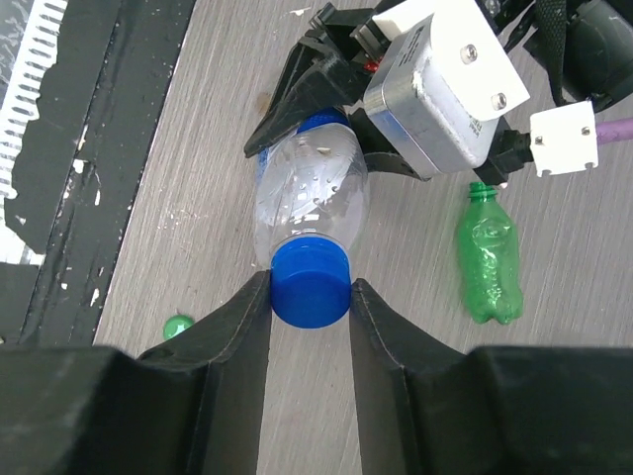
(1) Judging by the image, how wide do you think the blue cap at 311,281 is?
Solution: 28 millimeters
(2) What would you say the width of the bottle at 313,190 is?
Solution: 52 millimeters
(3) What distance is the small green cap at 480,193 from the camera at?
Solution: 420 millimeters
